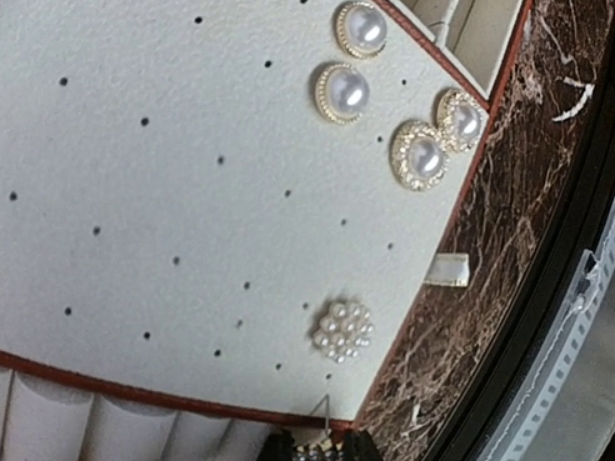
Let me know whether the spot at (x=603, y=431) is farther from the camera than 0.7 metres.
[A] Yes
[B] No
B
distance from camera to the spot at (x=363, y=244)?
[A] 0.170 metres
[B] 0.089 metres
B
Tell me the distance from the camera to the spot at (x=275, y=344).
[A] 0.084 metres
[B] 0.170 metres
A
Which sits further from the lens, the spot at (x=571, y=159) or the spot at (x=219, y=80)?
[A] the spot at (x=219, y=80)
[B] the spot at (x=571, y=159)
B
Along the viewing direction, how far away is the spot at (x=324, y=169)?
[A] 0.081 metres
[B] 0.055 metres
A
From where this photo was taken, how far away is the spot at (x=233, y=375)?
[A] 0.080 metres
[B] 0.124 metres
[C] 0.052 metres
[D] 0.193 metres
A
